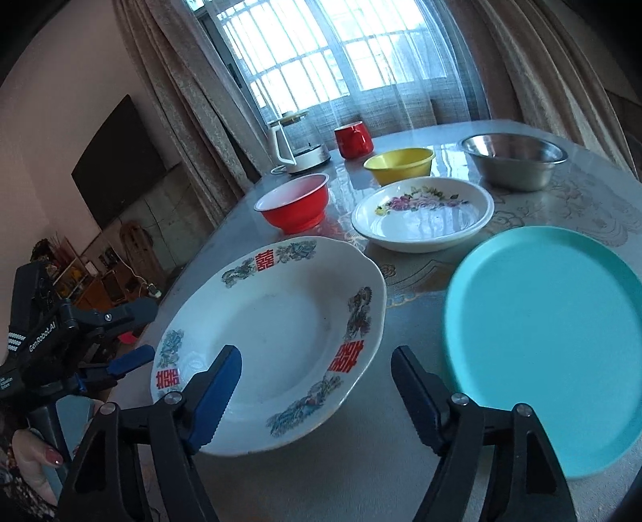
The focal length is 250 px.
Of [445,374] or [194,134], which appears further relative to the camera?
[194,134]

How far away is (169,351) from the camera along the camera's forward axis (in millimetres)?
188

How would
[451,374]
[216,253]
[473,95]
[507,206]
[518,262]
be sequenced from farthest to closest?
[473,95]
[216,253]
[507,206]
[518,262]
[451,374]

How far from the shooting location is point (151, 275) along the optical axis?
168.6cm

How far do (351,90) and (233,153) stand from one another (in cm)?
65.8

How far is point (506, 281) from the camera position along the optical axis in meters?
0.146

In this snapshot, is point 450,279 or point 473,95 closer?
point 450,279

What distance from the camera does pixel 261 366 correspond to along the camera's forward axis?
175 mm

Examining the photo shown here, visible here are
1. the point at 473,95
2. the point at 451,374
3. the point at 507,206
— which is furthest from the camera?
the point at 473,95

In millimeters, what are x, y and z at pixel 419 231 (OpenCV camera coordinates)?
(108, -50, 238)

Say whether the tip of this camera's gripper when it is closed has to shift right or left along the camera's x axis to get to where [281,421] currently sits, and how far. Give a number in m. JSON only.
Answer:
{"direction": "left", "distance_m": 0.019}

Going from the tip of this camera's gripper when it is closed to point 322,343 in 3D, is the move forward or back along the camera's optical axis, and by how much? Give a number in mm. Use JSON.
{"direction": "forward", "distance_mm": 40}

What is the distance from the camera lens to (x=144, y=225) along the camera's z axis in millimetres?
1453

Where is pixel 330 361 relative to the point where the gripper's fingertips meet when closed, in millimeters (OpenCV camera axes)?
(8, 12, 11)

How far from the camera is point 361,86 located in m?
0.836

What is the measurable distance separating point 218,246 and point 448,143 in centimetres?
56.5

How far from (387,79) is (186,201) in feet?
4.292

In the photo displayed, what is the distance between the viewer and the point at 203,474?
0.122 meters

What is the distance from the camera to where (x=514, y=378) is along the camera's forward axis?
0.099 m

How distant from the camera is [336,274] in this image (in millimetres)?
195

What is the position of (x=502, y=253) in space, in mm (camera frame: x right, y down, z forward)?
(155, -22, 162)

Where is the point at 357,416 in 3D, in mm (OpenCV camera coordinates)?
(25, 81, 129)

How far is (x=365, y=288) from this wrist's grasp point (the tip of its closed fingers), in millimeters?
54

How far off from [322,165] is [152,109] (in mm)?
1208

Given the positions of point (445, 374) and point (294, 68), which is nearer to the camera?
point (445, 374)

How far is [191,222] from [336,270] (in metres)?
1.532

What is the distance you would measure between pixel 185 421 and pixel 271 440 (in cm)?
5.2
